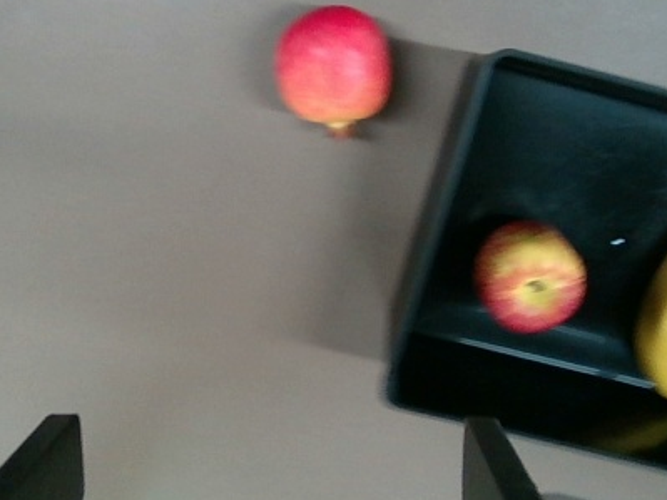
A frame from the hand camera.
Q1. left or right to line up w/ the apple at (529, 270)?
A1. Right.

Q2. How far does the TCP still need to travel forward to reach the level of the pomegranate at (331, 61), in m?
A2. 0.25 m.

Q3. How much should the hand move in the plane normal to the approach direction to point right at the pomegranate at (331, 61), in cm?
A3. 2 cm right; 13 cm up.

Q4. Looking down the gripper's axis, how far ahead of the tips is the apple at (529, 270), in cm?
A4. 27 cm.

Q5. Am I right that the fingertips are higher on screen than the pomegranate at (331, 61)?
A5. No.

